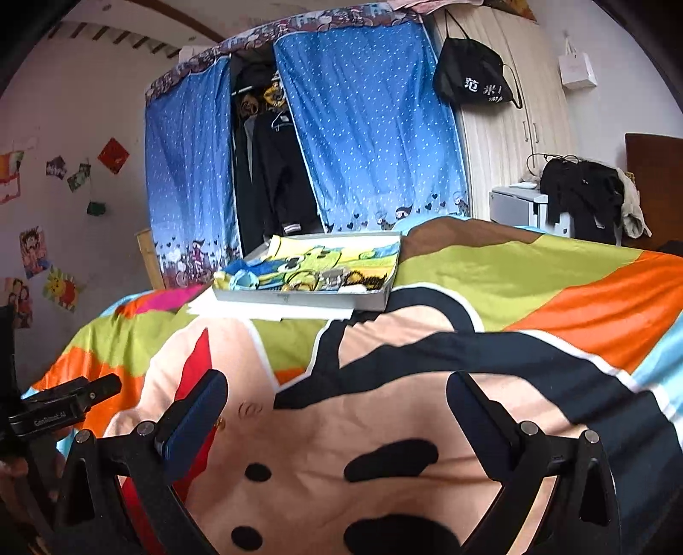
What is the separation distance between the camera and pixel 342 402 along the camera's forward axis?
314mm

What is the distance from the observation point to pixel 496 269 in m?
0.40

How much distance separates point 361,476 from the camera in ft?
0.74

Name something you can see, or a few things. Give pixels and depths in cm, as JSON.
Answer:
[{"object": "tray", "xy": [299, 299], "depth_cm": 42.2}]

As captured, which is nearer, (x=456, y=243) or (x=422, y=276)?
(x=422, y=276)

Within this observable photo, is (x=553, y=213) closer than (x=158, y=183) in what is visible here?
Yes

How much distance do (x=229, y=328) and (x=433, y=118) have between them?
1048 mm

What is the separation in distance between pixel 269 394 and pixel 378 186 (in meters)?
0.95

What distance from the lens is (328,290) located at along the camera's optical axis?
1.361 feet

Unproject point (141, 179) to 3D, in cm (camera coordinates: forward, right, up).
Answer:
(196.1, -204.6, 122.7)

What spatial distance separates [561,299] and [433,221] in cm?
38.4

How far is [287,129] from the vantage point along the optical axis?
1047 mm

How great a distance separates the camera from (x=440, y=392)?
269mm

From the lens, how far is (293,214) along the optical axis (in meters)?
1.20

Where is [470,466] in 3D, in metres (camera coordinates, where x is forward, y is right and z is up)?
(0.192, 0.129, -0.165)

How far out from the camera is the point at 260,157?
1047 mm

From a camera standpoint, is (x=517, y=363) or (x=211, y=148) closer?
(x=517, y=363)

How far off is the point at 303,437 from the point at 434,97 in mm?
1229
